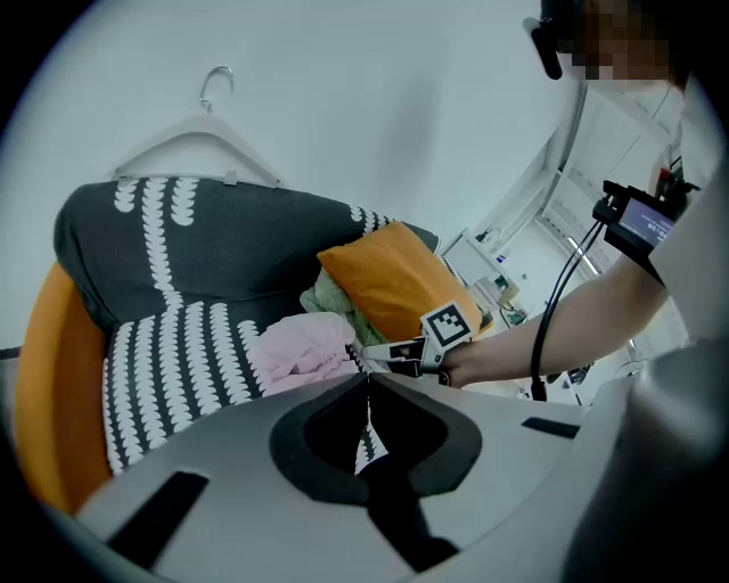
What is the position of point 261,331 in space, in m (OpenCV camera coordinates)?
(-0.268, 0.105, 0.394)

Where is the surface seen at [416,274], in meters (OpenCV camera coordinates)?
(0.135, -0.044, 0.448)

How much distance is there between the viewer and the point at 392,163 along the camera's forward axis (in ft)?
1.602

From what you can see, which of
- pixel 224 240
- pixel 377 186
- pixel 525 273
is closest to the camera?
pixel 224 240

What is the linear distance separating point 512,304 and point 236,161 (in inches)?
210.14

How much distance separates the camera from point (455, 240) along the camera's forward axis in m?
1.381

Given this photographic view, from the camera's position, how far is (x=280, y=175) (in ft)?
1.133

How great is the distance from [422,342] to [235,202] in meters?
0.466

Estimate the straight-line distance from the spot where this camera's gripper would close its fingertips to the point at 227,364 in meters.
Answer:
0.376

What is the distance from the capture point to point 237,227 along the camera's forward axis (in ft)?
1.053

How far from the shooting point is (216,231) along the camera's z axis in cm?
29.2

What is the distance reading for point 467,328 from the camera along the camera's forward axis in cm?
24.2

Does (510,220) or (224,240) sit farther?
(510,220)

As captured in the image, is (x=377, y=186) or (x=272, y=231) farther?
(x=377, y=186)

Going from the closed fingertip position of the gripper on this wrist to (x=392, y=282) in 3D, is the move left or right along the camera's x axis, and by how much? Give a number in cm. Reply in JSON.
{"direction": "right", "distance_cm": 5.9}

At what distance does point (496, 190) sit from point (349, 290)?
143.5 cm

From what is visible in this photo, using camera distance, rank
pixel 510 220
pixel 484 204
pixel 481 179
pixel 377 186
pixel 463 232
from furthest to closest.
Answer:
pixel 510 220
pixel 463 232
pixel 484 204
pixel 481 179
pixel 377 186

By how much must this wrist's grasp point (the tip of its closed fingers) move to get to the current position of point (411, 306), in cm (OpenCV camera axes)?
(10.6, -1.4, 30.9)

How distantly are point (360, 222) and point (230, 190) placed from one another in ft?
1.265

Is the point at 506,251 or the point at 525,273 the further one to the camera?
the point at 525,273

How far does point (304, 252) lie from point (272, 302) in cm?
17.8

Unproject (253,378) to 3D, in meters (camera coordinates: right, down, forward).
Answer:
(-0.243, 0.189, 0.307)

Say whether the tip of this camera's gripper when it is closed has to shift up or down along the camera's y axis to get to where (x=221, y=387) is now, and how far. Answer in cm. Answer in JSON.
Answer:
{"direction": "down", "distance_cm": 14.4}

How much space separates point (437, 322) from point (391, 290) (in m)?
0.183

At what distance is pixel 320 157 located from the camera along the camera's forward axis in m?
0.366

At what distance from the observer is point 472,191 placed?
88.3 centimetres

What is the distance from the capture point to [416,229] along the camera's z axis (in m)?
0.856
